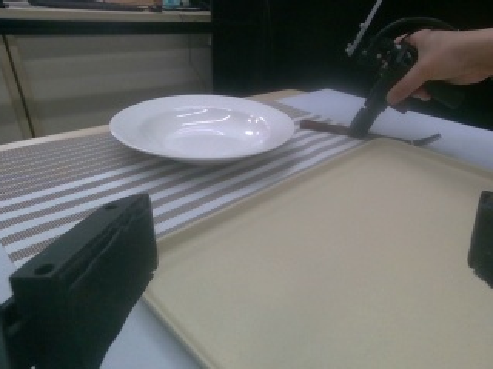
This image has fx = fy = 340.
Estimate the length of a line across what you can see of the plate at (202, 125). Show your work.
Real span ≈ 20.5 cm
Edge pixels: (110, 129), (295, 129)
Span in the image = 295 - 110 = 185 px
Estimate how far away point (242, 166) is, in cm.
37.8
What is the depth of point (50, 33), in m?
0.931
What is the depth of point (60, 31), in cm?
95.2
